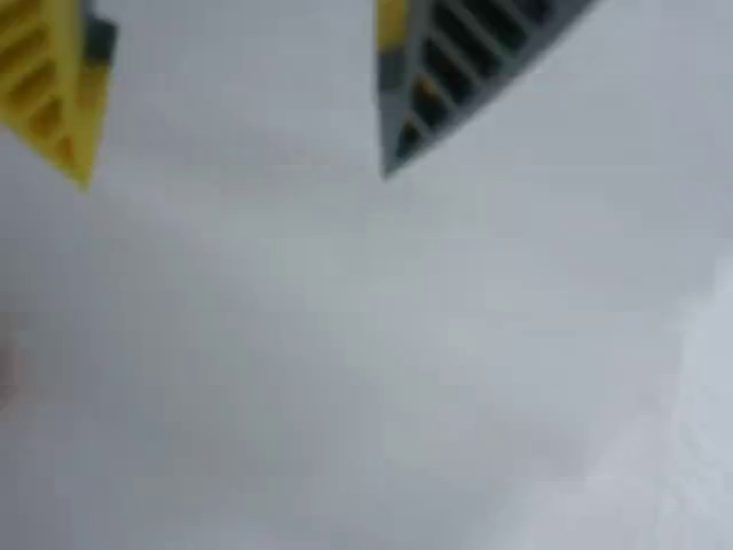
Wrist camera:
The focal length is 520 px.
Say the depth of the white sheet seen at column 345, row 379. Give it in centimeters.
19.9 centimeters.

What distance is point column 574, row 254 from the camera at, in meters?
0.196 meters.

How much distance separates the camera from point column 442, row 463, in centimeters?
21.2 centimeters.

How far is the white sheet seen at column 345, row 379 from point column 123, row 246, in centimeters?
9.3 centimeters.

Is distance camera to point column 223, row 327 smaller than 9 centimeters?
No.

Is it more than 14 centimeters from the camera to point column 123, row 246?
Yes.

